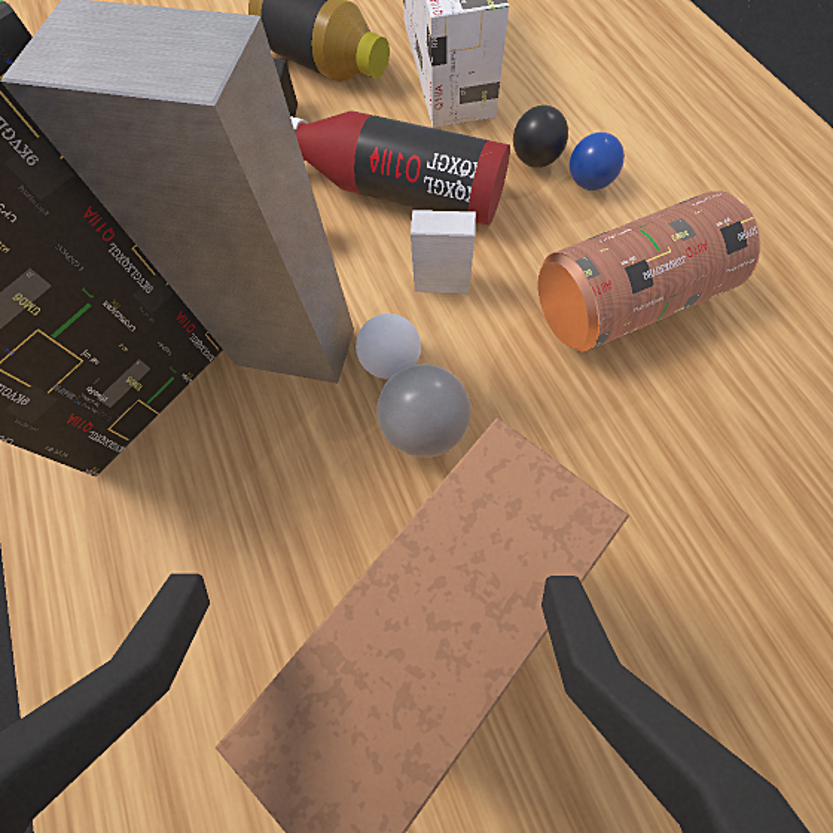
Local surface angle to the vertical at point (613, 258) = 90 deg
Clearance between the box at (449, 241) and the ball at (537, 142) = 105 millimetres
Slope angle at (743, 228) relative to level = 23 deg
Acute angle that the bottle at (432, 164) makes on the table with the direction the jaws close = 19 deg
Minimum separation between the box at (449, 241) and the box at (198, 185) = 53 millimetres
